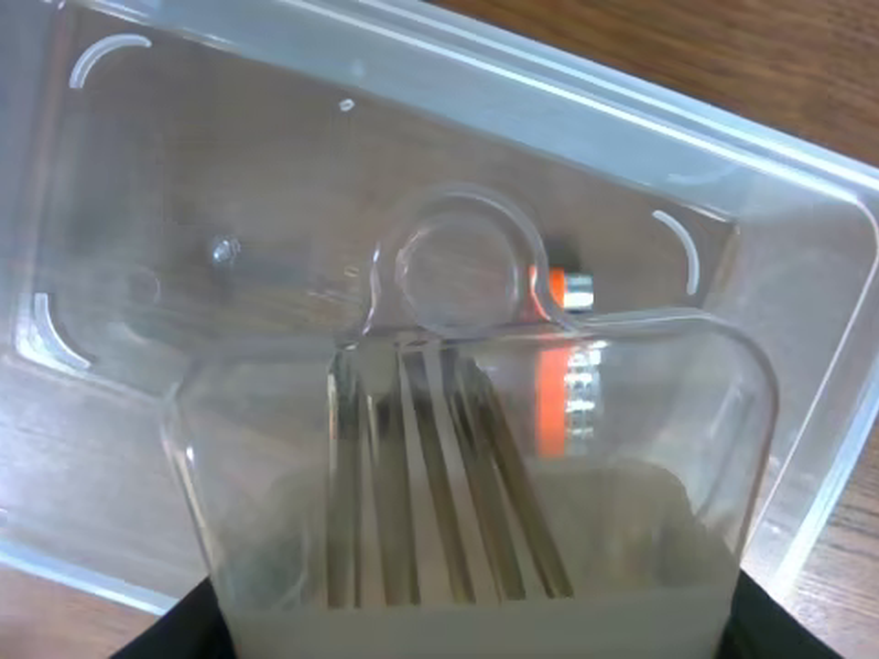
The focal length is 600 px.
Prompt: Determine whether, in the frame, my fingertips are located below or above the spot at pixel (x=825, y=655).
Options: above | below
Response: above

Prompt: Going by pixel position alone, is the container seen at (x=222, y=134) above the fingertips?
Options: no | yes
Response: yes

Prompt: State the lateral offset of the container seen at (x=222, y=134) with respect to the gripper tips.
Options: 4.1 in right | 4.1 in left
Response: 4.1 in left

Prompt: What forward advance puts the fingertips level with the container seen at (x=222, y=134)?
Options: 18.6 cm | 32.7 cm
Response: 18.6 cm

